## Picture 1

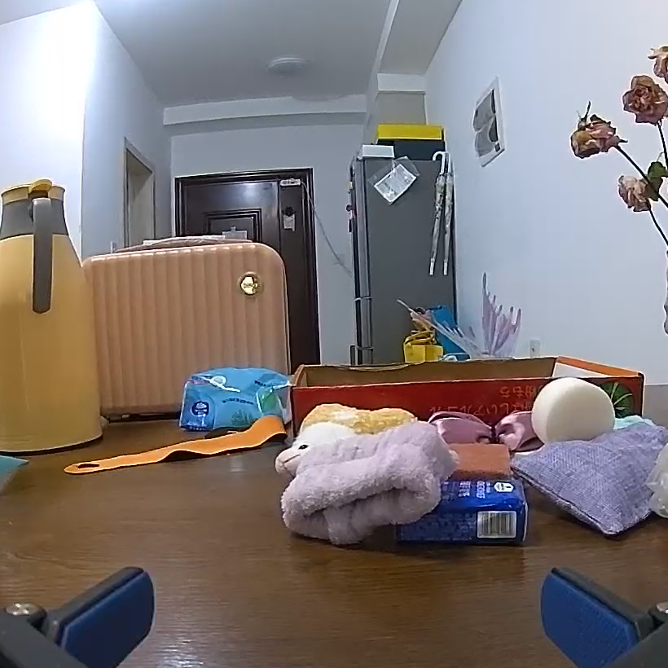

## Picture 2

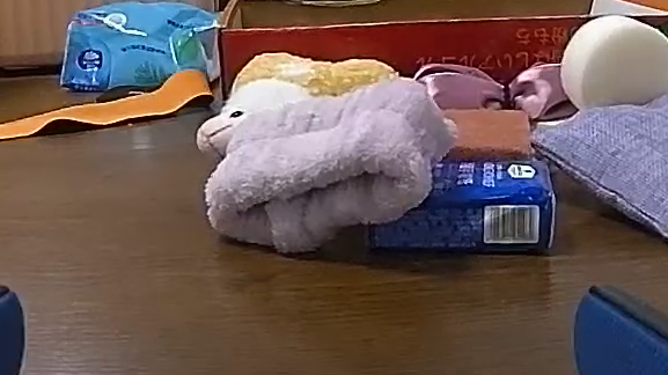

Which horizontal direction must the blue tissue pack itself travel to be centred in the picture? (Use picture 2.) Left.
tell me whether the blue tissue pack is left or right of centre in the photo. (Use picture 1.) Right.
